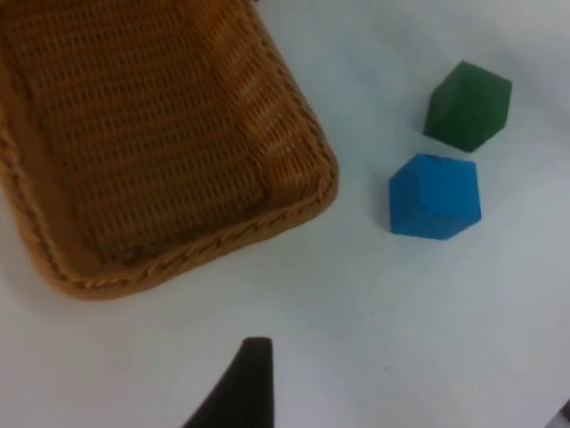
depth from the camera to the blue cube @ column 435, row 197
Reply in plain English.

Along the camera's viewing axis, the blue cube @ column 435, row 197 is 40.2 cm out.

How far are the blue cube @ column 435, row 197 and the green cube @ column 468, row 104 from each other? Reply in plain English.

A straight line from the blue cube @ column 435, row 197 to the green cube @ column 468, row 104 would be 9.5 cm long.

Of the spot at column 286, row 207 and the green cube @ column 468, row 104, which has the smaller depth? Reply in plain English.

Looking at the spot at column 286, row 207 and the green cube @ column 468, row 104, the camera sits closer to the spot at column 286, row 207.

